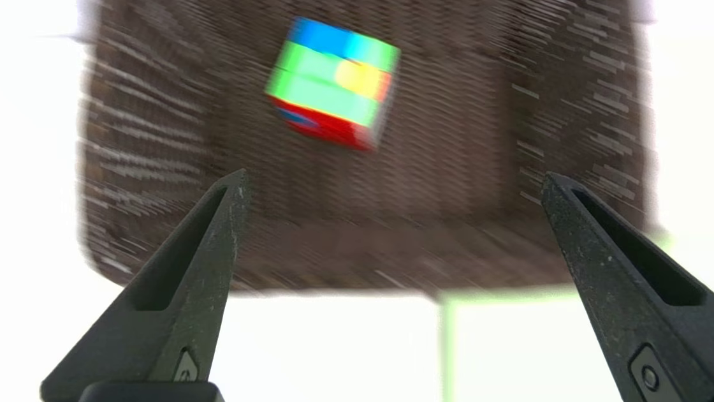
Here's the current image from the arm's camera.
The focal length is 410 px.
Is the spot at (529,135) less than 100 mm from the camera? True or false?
False.
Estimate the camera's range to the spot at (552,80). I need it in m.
Approx. 0.266 m.
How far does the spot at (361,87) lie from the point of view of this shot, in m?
Approx. 0.251 m.
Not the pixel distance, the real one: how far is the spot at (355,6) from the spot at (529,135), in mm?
Approx. 150 mm.
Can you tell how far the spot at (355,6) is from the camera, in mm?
Approx. 275 mm.
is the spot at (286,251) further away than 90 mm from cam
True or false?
True.
